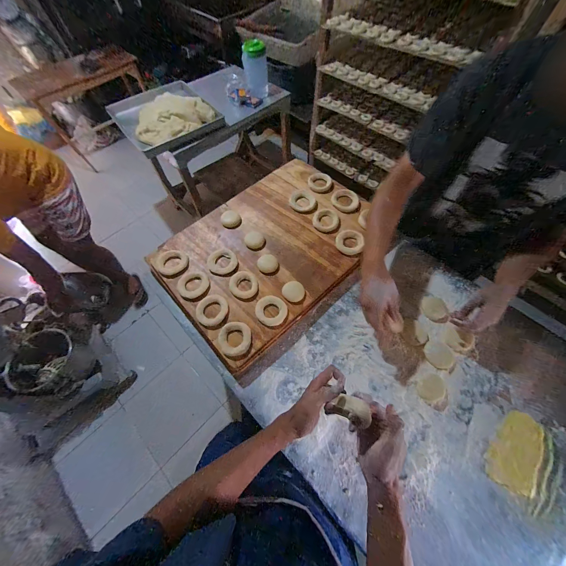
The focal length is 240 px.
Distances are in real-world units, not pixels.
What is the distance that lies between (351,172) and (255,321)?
1.684 metres

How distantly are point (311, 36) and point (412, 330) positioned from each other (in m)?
1.915

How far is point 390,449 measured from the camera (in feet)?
1.093

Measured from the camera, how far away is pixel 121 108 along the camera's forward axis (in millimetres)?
1384

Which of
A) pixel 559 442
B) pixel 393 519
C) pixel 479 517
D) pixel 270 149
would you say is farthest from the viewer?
pixel 270 149

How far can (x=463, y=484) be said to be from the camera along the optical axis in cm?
45.1

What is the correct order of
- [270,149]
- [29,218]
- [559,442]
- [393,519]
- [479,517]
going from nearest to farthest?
[393,519] < [479,517] < [559,442] < [29,218] < [270,149]

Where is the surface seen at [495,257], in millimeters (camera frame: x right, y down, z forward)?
(509, -60, 577)

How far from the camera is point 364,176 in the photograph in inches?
69.81

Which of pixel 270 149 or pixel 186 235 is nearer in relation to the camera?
pixel 186 235

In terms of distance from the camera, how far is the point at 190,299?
60.9cm

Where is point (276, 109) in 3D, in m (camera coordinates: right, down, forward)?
(-0.041, -1.085, 1.516)

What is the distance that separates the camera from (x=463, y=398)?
20.31 inches

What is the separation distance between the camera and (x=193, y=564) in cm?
29.6

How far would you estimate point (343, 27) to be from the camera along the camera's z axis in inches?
54.94

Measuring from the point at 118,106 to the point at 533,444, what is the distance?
217.4cm

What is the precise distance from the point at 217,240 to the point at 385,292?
0.466 m

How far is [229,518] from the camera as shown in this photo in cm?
33.6

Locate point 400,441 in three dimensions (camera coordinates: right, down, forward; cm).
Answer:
(15.9, 21.5, 32.9)

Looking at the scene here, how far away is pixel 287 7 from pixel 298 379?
111.40 inches

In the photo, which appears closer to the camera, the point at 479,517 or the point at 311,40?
the point at 479,517

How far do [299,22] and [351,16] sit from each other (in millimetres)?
890

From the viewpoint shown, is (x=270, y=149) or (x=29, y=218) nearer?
(x=29, y=218)
